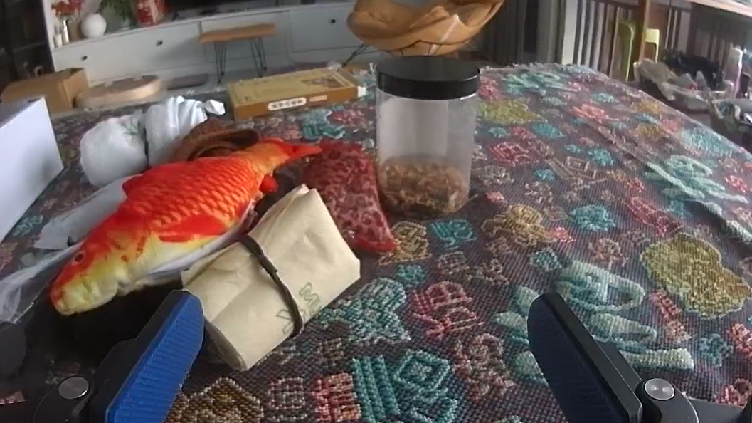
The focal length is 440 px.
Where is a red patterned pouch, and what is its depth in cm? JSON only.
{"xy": [341, 174], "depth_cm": 34.4}
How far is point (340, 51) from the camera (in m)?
2.925
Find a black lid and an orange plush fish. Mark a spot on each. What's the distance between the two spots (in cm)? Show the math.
Black lid: pixel (412, 77), depth ≈ 32.3 cm
Orange plush fish: pixel (175, 209), depth ≈ 25.1 cm
Offset in the image plane ≈ 17.8 cm
Depth offset = 32.3 - 25.1 = 7.2 cm
Distance = sqrt(offset in the image plane^2 + depth offset^2) = sqrt(17.8^2 + 7.2^2) = 19.2 cm
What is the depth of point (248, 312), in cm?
22.4
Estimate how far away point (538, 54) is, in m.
2.562
